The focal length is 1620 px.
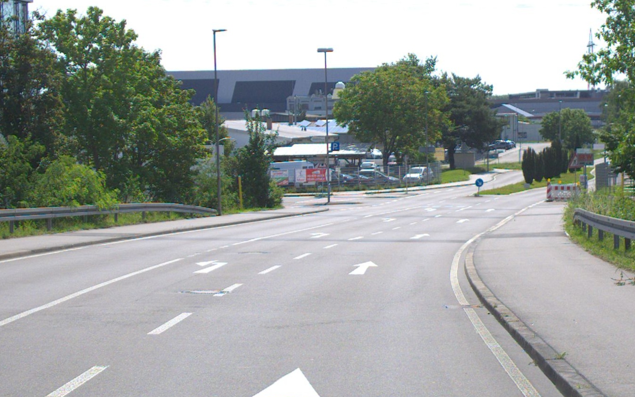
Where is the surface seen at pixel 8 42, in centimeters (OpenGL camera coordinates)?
(-1033, 519, -5456)

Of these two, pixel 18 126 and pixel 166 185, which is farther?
pixel 166 185

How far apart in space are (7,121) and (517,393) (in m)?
44.6

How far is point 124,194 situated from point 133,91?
33.0 ft

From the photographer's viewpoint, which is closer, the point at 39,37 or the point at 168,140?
the point at 39,37

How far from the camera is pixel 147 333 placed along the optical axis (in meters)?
16.4

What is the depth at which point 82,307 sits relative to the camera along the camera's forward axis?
19.8m

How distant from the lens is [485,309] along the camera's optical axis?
19.5 m

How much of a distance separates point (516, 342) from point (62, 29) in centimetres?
4965

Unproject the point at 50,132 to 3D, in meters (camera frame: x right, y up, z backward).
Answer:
(-9.08, 2.24, -55.33)

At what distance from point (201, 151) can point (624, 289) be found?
1950 inches

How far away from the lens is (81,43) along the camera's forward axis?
202 feet

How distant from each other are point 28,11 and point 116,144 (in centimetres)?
1187

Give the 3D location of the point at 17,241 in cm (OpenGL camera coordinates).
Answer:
(-703, -99, -3820)

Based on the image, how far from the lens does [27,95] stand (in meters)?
54.5

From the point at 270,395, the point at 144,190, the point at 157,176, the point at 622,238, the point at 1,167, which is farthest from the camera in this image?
the point at 157,176

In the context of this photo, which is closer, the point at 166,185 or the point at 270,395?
the point at 270,395

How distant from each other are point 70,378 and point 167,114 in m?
53.6

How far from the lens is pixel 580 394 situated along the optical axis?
11.6 metres

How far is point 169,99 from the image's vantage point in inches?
2808

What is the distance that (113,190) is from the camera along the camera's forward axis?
54811mm

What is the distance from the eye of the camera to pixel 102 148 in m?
63.8

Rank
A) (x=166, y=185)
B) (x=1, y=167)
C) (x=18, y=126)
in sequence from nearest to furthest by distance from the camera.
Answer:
(x=1, y=167) < (x=18, y=126) < (x=166, y=185)
